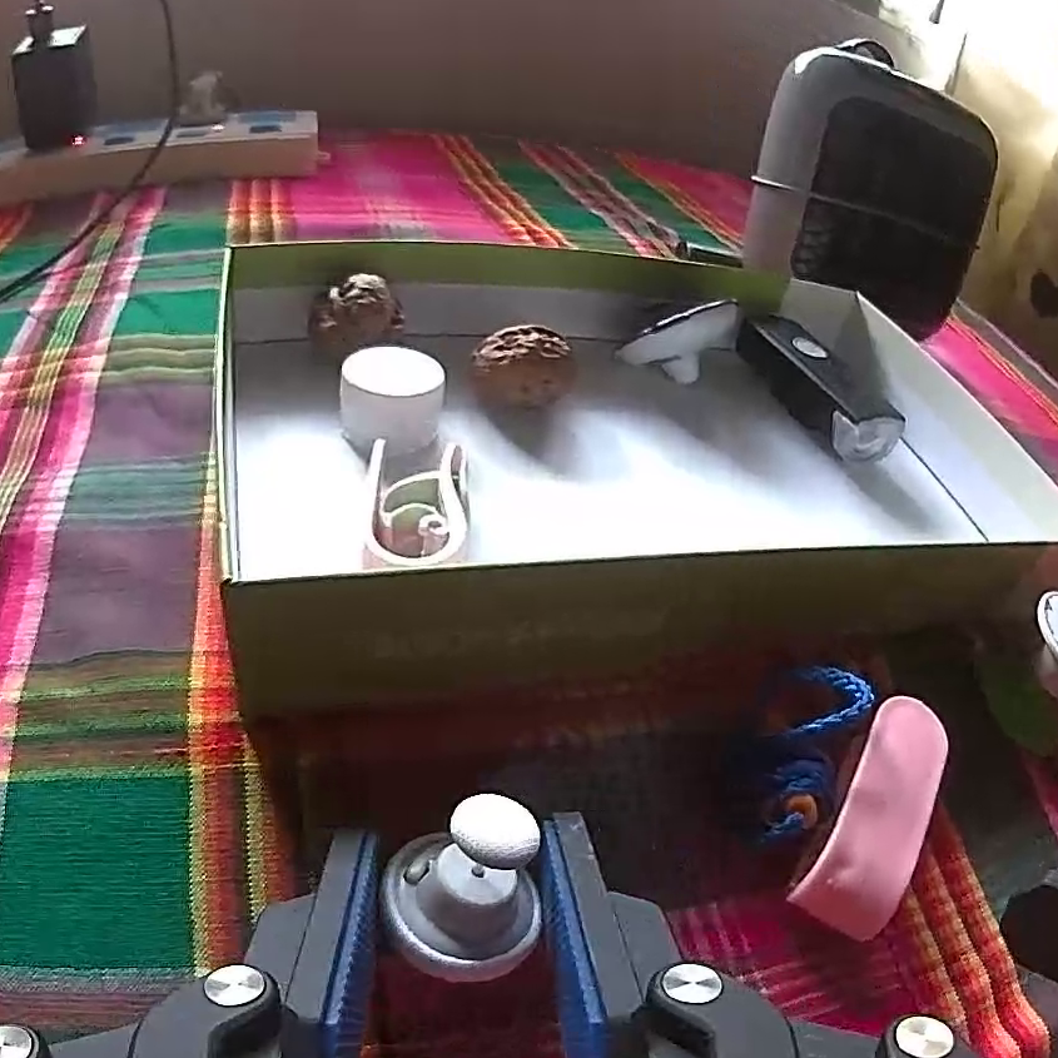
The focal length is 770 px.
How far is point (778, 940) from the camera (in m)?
0.12
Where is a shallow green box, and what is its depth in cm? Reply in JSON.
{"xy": [582, 611], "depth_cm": 13.7}
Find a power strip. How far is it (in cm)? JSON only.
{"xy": [258, 153], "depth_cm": 34.4}
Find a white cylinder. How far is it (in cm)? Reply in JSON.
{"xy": [392, 398], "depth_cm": 18.4}
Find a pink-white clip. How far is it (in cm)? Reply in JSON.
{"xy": [415, 517], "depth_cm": 16.0}
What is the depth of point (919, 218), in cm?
26.2
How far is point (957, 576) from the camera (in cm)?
16.1
